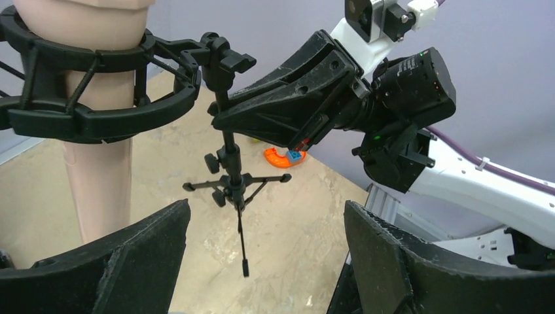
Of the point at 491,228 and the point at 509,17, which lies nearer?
the point at 509,17

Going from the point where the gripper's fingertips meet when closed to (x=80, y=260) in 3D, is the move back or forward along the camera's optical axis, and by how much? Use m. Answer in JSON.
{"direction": "back", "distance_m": 0.076}

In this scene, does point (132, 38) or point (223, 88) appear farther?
point (223, 88)

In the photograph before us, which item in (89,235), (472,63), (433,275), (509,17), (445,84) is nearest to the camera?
(433,275)

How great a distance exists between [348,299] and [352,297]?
1.1 cm

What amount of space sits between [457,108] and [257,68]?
486 millimetres

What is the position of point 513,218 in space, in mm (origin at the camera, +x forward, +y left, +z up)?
(321, -268, -68)

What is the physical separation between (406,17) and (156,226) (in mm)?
216

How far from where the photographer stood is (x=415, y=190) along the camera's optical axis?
349 mm

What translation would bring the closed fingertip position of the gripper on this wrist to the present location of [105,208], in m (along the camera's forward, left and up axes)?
(0.019, 0.098, -0.005)

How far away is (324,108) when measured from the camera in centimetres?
25.7

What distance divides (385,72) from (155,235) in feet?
0.90

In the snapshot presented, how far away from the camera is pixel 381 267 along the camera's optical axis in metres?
0.10

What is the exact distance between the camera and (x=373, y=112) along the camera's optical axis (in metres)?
0.31

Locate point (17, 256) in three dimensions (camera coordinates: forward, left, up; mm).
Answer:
(470, 445, -163)

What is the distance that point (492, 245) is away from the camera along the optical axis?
40.3cm

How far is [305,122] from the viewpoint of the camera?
0.26 metres

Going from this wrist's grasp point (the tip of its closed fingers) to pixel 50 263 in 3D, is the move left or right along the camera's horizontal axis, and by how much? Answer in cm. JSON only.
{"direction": "left", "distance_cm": 5.1}

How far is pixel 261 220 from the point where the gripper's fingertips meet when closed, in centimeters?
52.1

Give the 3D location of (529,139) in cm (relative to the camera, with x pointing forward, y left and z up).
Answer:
(55.5, -49.5, 4.0)

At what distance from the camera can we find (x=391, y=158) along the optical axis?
320 millimetres

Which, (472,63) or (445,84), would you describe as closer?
(445,84)

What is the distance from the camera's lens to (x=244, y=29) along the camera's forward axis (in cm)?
70.0

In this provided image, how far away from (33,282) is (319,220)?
680 mm

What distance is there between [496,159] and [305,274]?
48.7 centimetres

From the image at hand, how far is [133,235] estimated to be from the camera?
94mm

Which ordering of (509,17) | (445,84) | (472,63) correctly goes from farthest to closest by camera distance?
(472,63) → (509,17) → (445,84)
